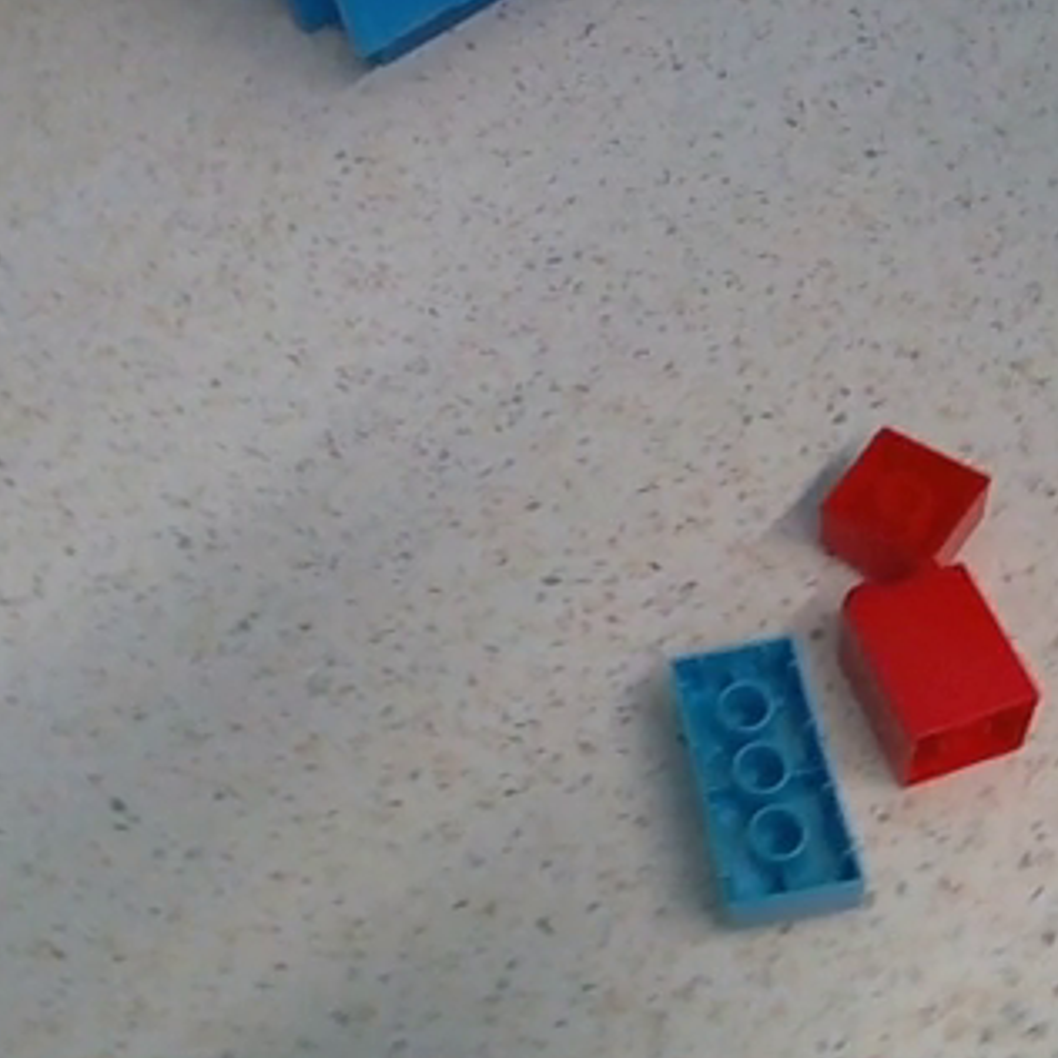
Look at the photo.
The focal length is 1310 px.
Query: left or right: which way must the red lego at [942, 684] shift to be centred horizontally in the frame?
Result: left
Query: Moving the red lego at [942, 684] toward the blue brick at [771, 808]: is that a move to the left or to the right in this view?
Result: left
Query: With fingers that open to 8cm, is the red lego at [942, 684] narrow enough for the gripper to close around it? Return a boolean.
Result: True
